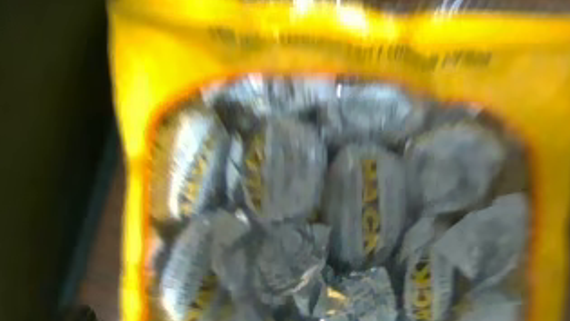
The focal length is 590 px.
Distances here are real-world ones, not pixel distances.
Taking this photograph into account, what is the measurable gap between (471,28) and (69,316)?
0.304 feet

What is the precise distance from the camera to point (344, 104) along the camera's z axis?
113 mm

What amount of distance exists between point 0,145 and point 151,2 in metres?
0.041

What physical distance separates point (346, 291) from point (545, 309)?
4.2 cm

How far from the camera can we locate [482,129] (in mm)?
110

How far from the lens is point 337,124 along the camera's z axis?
113 millimetres

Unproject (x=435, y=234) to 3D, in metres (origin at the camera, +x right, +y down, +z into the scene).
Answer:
(0.028, 0.014, 0.108)

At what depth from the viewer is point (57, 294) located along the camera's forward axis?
149 millimetres

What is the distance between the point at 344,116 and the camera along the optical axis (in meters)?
0.112

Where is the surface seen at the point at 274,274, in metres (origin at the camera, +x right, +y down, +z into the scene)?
(-0.001, 0.021, 0.112)

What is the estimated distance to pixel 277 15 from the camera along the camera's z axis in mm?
125

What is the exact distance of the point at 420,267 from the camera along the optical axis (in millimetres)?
108

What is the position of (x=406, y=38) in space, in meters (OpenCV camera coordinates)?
(0.026, -0.025, 0.120)

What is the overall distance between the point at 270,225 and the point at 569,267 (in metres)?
0.072

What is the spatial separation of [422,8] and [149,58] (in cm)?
6.5

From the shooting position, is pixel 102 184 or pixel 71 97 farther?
pixel 102 184

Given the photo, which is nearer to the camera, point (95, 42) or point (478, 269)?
point (478, 269)

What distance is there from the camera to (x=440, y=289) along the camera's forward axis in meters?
0.107

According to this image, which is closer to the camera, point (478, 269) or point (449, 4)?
point (478, 269)

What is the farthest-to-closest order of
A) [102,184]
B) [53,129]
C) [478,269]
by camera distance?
[102,184] → [53,129] → [478,269]

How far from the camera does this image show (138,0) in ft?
0.422

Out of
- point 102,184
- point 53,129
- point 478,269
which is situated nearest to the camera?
point 478,269
